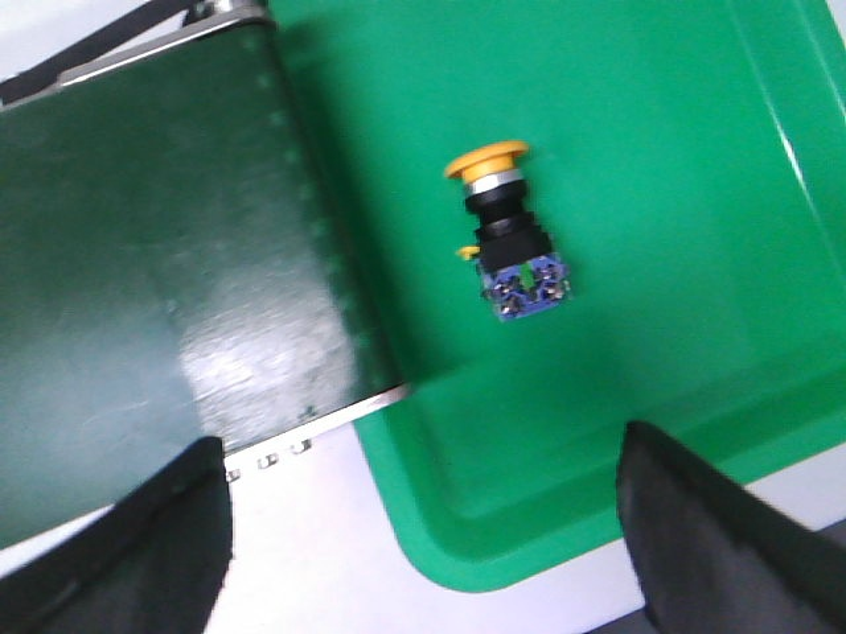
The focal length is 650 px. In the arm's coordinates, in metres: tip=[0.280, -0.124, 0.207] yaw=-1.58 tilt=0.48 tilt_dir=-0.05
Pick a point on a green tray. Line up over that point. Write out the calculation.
Green tray: at (682, 126)
Going straight down, the gripper lands at: (423, 419)
Error right in the picture ≈ 0.129 m
Error up in the picture ≈ 0.139 m
Picture right, in the arm's axes = (cos(yaw), sin(yaw)) = (cos(-1.58), sin(-1.58)) = (-0.009, -1.000)
Picture up, in the arm's axes = (-sin(yaw), cos(yaw)) = (1.000, -0.009)
Move = error right × picture right + error up × picture up = 0.129 × (-0.009, -1.000) + 0.139 × (1.000, -0.009) = (0.138, -0.130) m
Goal = tip + move = (0.280, -0.124) + (0.138, -0.130) = (0.418, -0.254) m
Distance to move = √(0.138² + (-0.130)²) = 0.190 m
Already lined up (within 0.02 m)? 0.190 ≥ 0.02, so no
